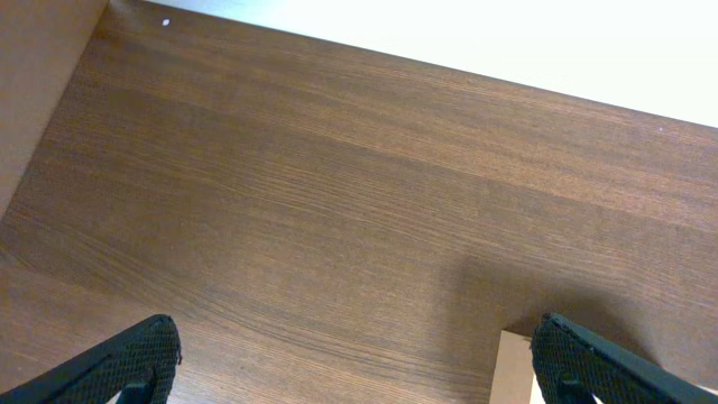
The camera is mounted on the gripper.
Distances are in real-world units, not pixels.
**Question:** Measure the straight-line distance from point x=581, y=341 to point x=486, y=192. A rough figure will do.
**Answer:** Approximately 42 cm.

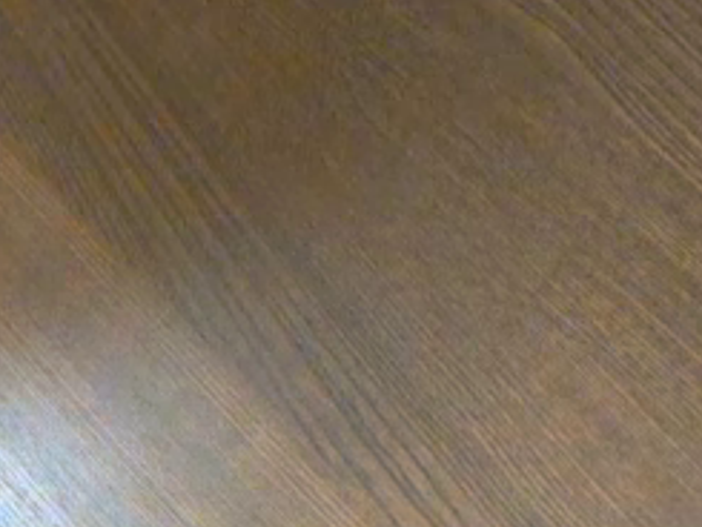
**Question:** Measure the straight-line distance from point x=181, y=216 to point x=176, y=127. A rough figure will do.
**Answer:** Approximately 4 cm.

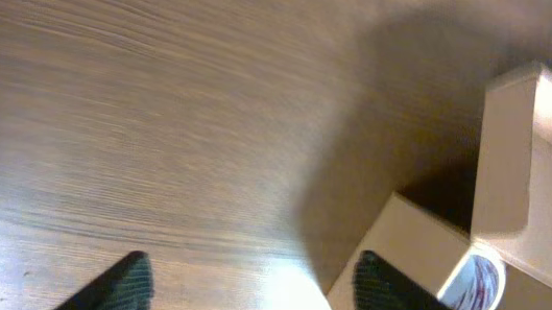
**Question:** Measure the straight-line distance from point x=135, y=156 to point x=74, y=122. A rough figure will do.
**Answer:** Approximately 5 cm.

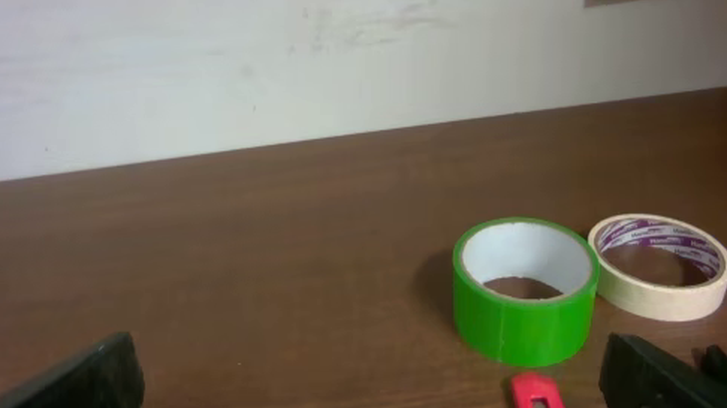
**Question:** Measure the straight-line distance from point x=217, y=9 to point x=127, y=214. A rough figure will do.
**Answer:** Approximately 24 cm.

